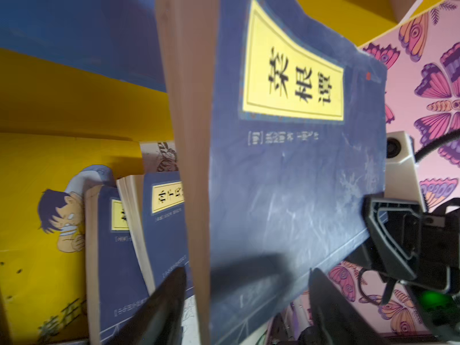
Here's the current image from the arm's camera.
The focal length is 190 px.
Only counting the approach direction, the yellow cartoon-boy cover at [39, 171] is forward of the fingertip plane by 9 cm.
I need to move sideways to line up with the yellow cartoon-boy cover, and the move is 18 cm left.
